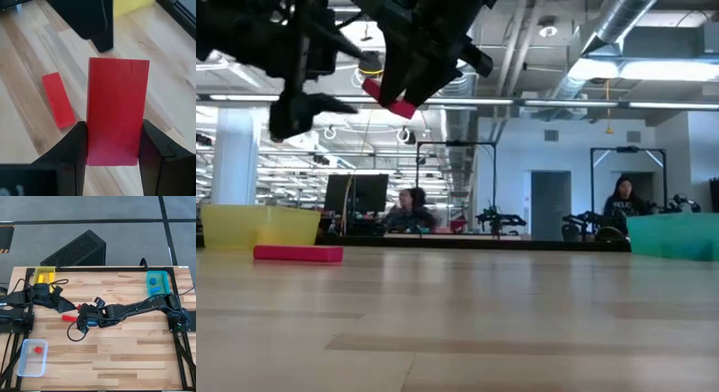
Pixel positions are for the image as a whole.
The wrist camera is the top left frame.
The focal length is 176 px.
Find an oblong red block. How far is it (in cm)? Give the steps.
Location: (117, 103)
Opposite edges: (114, 165), (119, 59)
Apparent size = sqrt((119 - 114)**2 + (165 - 59)**2) = 106 px
Real size ~ 5.8 cm
Distance from the camera = focal length * real size / apparent size = 176 * 5.8 / 106 = 9.6 cm
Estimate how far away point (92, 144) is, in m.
0.095
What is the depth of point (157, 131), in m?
0.084
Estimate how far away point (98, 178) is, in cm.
25.4
